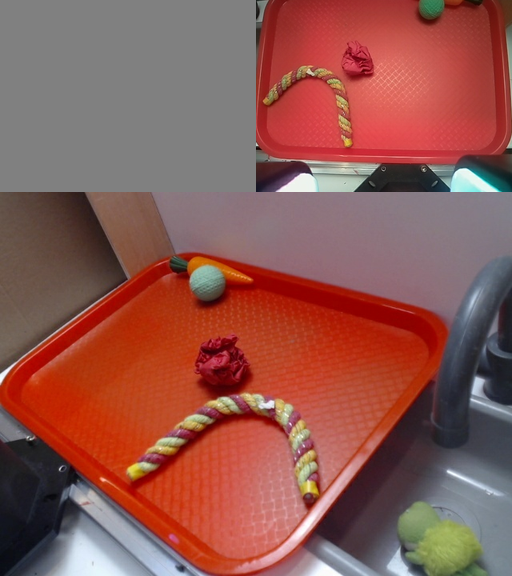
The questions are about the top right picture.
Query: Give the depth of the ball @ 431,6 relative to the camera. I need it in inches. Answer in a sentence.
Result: The ball @ 431,6 is at a depth of 11.7 inches.
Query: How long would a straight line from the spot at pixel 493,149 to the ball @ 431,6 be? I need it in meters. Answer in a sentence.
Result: The distance from the spot at pixel 493,149 to the ball @ 431,6 is 0.250 meters.
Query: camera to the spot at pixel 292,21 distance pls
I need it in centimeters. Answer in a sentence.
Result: The spot at pixel 292,21 has a depth from the camera of 31.3 centimeters.
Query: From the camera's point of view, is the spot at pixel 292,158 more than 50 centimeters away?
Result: No.
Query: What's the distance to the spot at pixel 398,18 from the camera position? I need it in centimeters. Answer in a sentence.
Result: The depth of the spot at pixel 398,18 is 31.6 centimeters.
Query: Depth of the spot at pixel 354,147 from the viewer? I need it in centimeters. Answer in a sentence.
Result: Relative to the camera, the spot at pixel 354,147 sits at a depth of 28.2 centimeters.
